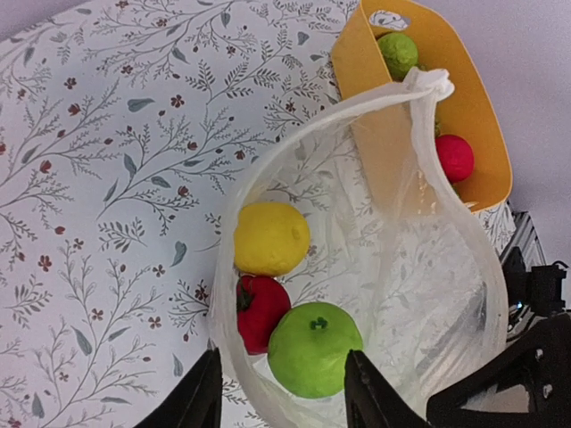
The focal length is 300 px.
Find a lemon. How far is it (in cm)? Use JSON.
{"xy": [272, 235], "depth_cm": 26.8}
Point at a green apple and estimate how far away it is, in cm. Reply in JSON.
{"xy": [312, 341], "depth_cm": 20.6}
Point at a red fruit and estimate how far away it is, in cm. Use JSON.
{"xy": [264, 302], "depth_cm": 25.1}
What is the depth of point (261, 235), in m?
0.27
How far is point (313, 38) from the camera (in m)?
0.41
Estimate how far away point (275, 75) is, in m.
0.38
